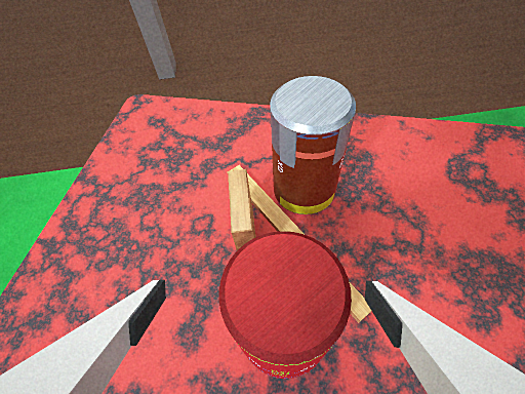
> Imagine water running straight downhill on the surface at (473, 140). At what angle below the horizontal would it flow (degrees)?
0
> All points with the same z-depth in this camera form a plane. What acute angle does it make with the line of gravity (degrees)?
56
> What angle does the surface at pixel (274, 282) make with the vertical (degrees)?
90
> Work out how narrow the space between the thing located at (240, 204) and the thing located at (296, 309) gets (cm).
2
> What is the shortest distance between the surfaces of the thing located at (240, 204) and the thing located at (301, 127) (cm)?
3
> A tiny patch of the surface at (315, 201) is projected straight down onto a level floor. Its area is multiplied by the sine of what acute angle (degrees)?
0
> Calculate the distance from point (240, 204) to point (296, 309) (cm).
10
